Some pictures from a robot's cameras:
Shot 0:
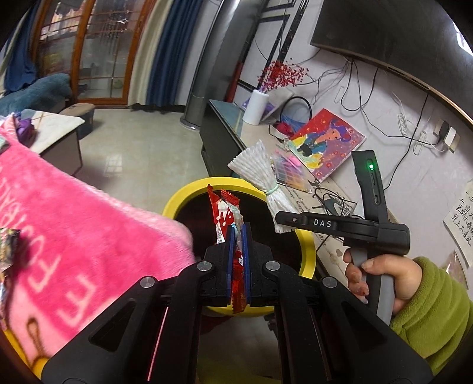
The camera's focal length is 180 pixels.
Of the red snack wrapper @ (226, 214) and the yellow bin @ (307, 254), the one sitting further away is the yellow bin.
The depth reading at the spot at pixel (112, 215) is 174 millimeters.
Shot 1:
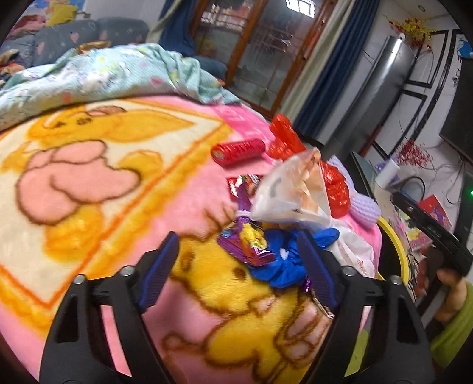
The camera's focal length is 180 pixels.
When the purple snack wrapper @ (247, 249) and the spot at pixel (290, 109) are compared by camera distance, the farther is the spot at pixel (290, 109).
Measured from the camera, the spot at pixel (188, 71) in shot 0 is 1665 millimeters away.
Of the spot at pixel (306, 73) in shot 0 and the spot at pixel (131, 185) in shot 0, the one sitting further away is the spot at pixel (131, 185) in shot 0.
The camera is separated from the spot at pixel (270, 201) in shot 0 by 264 millimeters.
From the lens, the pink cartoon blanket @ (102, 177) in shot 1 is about 164 millimeters away.
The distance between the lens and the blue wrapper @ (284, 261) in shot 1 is 150 millimeters.
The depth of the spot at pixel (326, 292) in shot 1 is 66 millimeters.
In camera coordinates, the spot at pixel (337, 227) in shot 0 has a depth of 157 millimeters.
